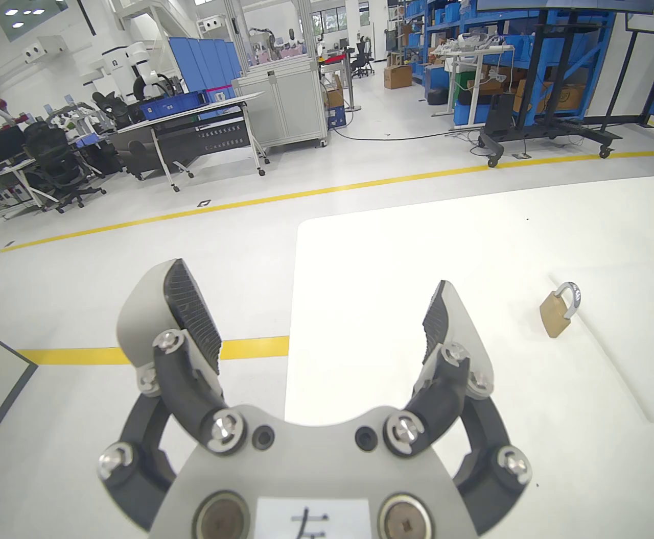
From the surface at (83,276) to the surface at (228,316) it is 159 cm.
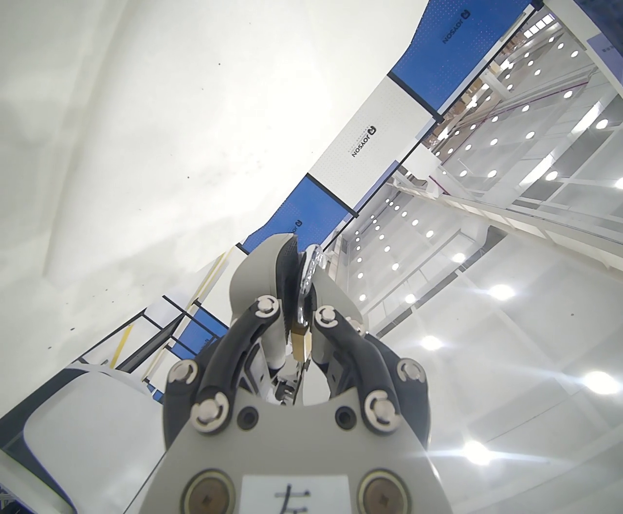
From the surface at (233,166) to the surface at (480,224) it is 1109 cm.
